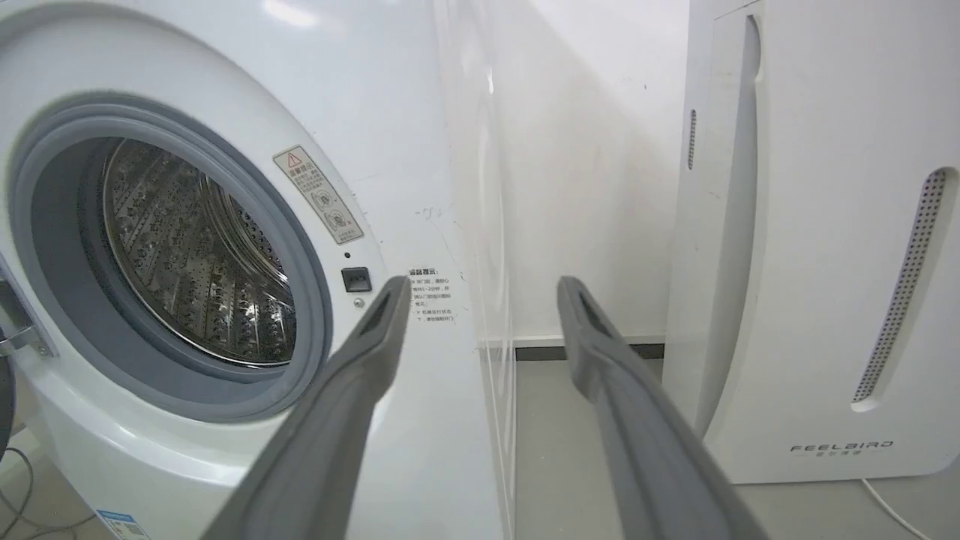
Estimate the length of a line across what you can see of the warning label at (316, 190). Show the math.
Physical size: about 8.2 cm
Opposite edges: (285, 150), (354, 239)
Apparent size = sqrt((354 - 285)^2 + (239 - 150)^2) = 113 px
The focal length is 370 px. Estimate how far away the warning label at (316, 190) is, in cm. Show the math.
Distance = focal length * physical size / apparent size = 370 * 8.2 / 113 = 26.8 cm
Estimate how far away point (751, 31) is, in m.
0.359
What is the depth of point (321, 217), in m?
0.293
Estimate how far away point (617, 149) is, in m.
0.714
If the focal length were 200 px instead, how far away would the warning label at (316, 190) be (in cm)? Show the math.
Distance = focal length * physical size / apparent size = 200 * 8.2 / 113 = 14.5 cm
